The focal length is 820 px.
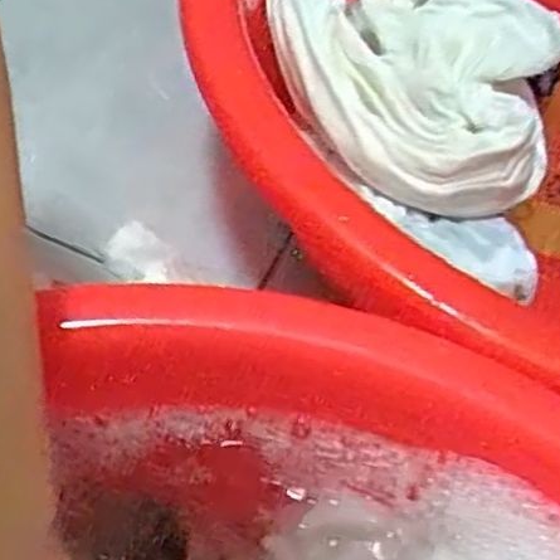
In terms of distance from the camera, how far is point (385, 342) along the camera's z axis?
1.014 feet

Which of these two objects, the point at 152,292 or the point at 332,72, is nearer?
the point at 152,292

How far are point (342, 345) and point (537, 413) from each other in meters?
0.074

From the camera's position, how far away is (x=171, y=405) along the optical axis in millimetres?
322

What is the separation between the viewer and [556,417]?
304 millimetres

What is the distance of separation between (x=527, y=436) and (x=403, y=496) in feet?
0.164

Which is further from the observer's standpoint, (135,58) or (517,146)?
(135,58)

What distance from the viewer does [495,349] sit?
31.4 cm

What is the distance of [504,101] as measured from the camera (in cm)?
41.8

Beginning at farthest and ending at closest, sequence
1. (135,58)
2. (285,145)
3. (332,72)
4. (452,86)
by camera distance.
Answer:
(135,58)
(332,72)
(452,86)
(285,145)

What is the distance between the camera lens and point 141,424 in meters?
0.322

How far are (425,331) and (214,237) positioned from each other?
23.3 cm

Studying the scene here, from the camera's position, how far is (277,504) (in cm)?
31.5

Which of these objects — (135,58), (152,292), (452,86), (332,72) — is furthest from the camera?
(135,58)

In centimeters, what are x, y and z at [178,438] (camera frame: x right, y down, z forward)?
(-4.0, 6.3, 32.2)

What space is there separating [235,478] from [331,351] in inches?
2.46

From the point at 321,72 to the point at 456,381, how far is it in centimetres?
22.6

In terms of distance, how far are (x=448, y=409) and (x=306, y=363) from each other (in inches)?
2.16

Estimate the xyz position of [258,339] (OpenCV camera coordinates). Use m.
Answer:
(-0.008, 0.023, 0.312)

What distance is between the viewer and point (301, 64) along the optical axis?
18.43 inches

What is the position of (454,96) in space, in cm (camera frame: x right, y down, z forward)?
(8.7, -9.2, 41.5)

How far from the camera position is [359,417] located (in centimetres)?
31.6
